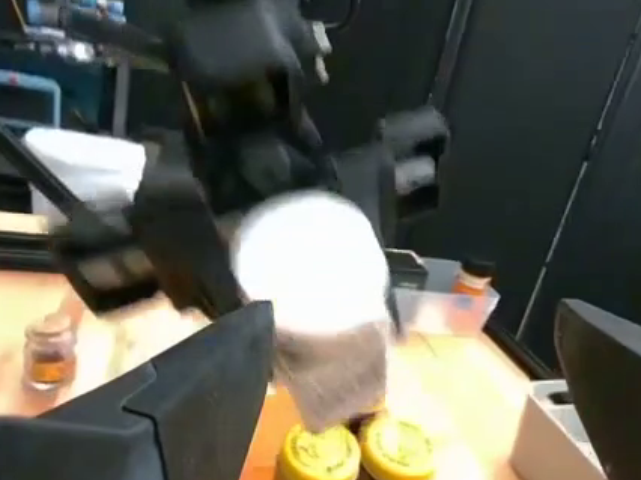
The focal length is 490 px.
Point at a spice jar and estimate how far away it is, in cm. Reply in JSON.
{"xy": [51, 336], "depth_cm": 41.7}
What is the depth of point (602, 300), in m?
1.793
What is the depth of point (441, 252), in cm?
155.0
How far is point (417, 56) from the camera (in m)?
1.391
